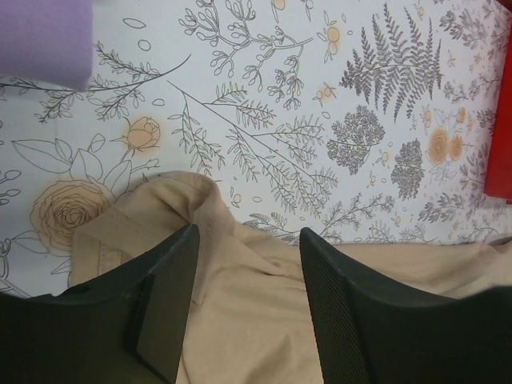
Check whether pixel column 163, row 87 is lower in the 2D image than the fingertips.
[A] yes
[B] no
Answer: [B]
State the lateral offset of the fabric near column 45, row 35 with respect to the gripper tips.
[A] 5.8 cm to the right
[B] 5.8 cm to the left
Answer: [B]
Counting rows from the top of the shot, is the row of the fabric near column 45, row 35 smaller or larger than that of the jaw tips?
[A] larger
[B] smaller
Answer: [B]
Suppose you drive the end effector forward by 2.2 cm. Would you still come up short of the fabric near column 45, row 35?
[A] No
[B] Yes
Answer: [A]
